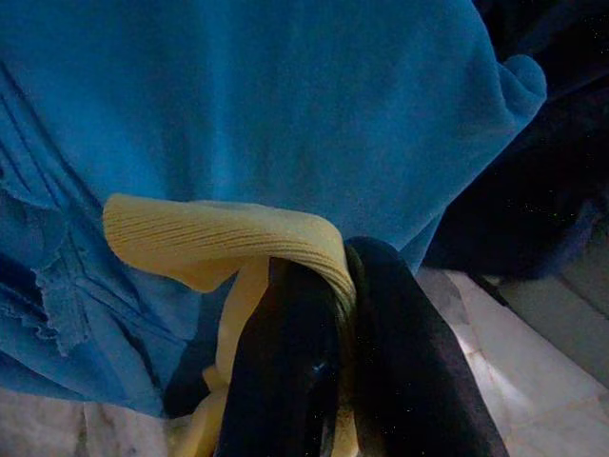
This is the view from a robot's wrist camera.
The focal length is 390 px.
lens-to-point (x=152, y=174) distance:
13.3cm
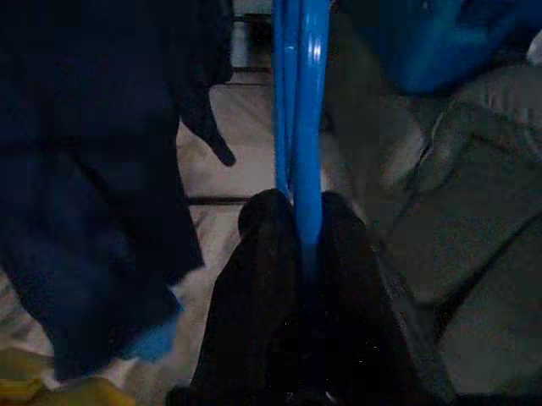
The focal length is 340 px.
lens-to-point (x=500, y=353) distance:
49.9cm
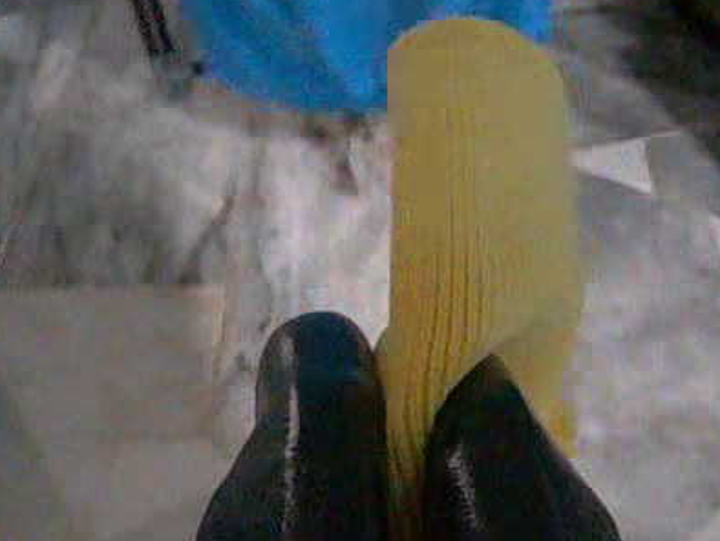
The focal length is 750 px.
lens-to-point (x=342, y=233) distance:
92.0cm
